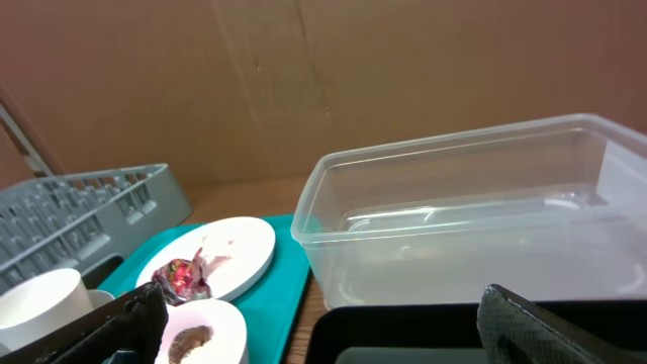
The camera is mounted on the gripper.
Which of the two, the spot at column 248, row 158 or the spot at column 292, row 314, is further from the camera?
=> The spot at column 248, row 158 is further away.
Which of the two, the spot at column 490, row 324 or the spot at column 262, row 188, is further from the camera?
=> The spot at column 262, row 188 is further away.
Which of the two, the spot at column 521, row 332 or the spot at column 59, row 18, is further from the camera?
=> The spot at column 59, row 18 is further away.
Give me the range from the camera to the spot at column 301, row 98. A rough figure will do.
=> It's 0.61 m away.
